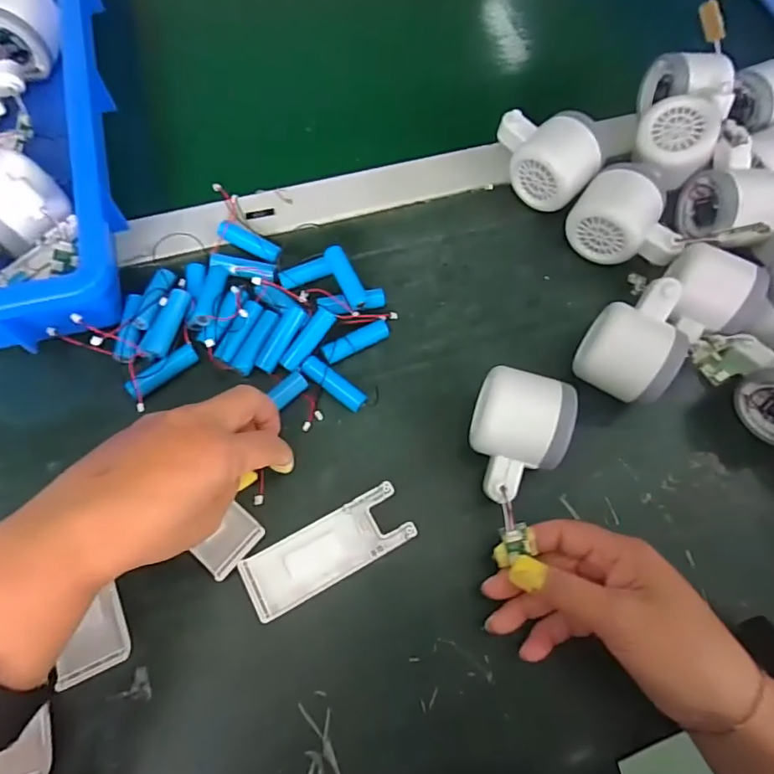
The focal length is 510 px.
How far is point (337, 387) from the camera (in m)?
0.353
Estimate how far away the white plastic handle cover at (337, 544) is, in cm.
32.1
